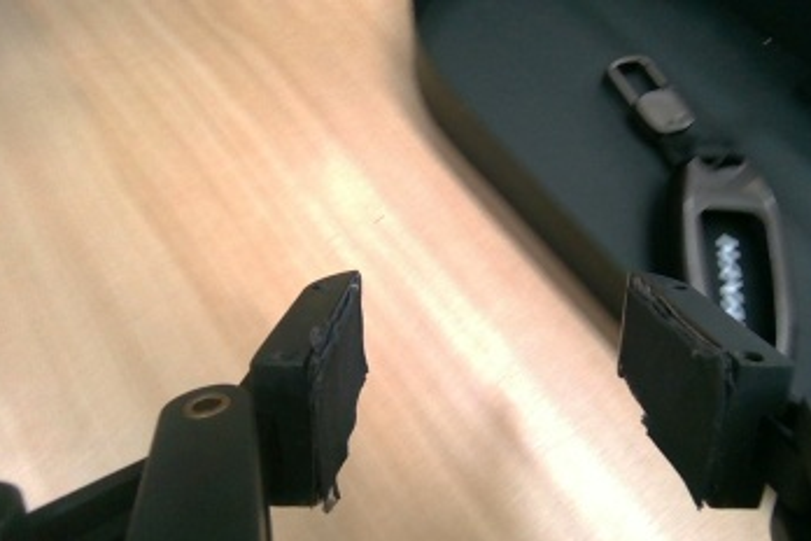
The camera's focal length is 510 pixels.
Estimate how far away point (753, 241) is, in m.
0.175
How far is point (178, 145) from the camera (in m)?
0.198
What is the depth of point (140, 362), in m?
0.167
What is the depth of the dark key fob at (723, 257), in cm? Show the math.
Actual span ≈ 3.6 cm
Edges: (679, 263), (783, 250)
Apparent span = √((783 - 679)² + (263 - 250)²) = 105 px
Distance = focal length × actual span / apparent span = 510 × 3.6 / 105 = 17.5 cm
